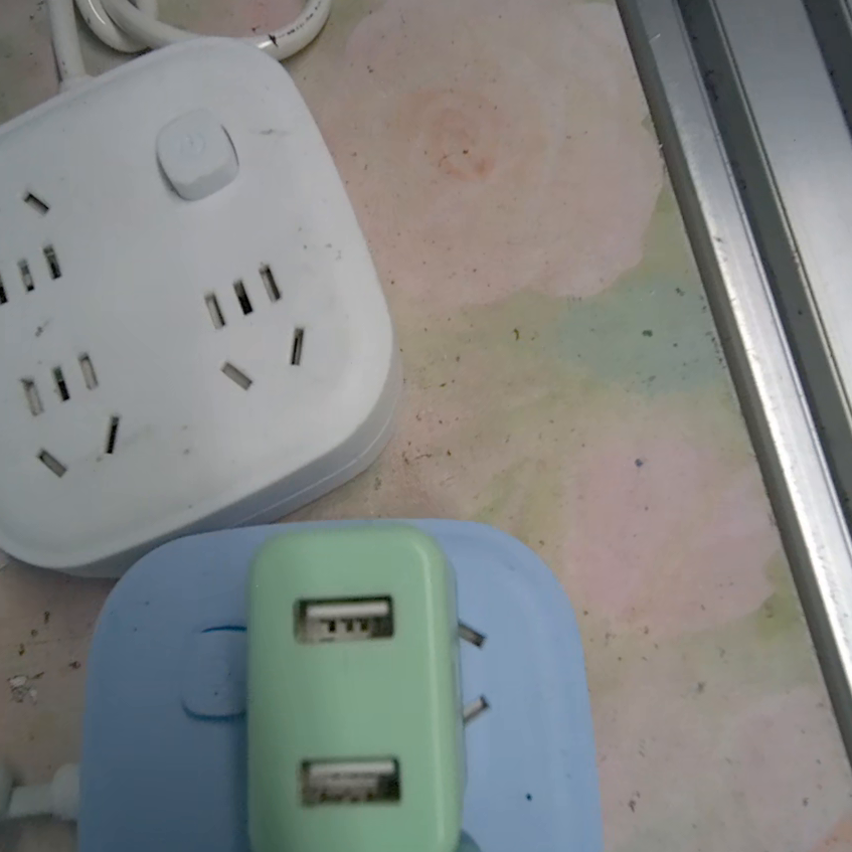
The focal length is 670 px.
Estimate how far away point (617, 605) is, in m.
0.15
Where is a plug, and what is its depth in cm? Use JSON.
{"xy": [353, 591], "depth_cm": 8.4}
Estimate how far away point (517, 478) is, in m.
0.16
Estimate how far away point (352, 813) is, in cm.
7.9
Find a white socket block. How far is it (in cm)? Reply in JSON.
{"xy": [145, 294], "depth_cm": 14.3}
